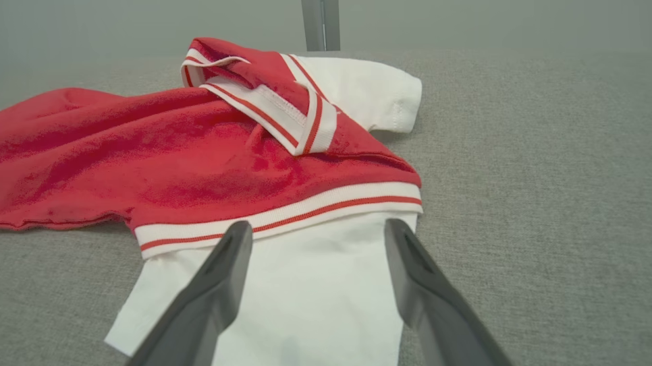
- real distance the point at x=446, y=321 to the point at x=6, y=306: 22.8 centimetres.
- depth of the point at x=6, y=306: 16.5 centimetres.
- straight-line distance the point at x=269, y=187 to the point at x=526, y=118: 19.5 centimetres.
